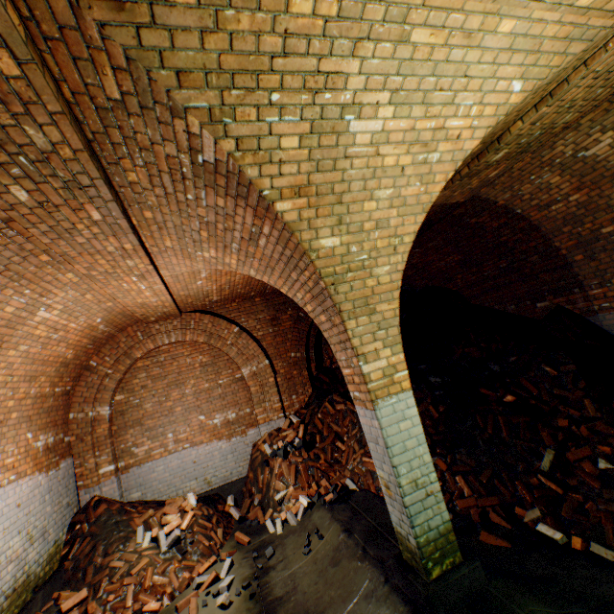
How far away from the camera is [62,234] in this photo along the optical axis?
2.99 metres

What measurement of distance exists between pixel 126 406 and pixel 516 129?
8.79 metres

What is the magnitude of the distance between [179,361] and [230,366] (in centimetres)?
126

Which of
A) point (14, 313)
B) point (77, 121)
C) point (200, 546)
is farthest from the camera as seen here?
point (200, 546)

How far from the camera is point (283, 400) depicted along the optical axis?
312 inches

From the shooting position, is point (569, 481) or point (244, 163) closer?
point (244, 163)

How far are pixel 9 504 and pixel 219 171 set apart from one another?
18.8 feet

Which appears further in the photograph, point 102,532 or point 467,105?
point 102,532

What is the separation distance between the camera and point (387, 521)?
429 centimetres

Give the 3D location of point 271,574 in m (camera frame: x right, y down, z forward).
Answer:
(-0.50, 3.84, 4.41)

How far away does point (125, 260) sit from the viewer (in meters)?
3.87

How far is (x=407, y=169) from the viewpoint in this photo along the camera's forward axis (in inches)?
110

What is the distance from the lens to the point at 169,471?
7.19m

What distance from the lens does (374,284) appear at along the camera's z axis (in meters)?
3.13

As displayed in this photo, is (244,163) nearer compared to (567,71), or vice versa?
(244,163)

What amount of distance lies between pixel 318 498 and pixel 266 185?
5407mm

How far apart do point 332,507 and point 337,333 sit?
355cm

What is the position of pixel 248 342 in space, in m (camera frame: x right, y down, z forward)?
(-1.49, 0.92, 7.88)

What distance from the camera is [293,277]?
11.1 ft

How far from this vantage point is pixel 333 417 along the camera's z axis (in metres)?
7.05

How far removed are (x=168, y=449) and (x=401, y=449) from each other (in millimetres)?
6315

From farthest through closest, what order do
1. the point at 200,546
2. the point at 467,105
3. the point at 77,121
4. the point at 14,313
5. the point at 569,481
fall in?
the point at 200,546, the point at 569,481, the point at 14,313, the point at 467,105, the point at 77,121

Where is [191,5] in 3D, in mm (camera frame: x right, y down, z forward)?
(-581, -1517, 1544)
